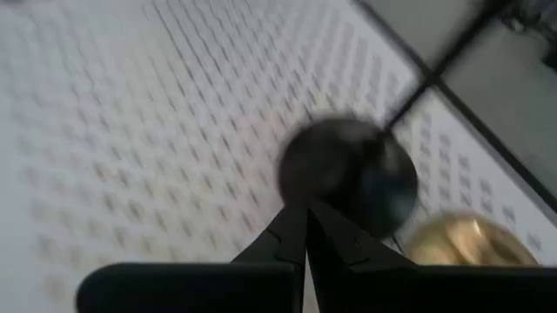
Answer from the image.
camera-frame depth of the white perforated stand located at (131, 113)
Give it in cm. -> 13.8 cm
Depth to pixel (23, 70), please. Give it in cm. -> 14.1 cm
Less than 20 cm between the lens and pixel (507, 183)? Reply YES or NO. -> YES
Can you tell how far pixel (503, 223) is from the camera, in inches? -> 5.4 in
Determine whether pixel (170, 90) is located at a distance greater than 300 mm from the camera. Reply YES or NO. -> NO
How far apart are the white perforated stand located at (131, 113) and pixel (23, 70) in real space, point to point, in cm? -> 6.0 cm
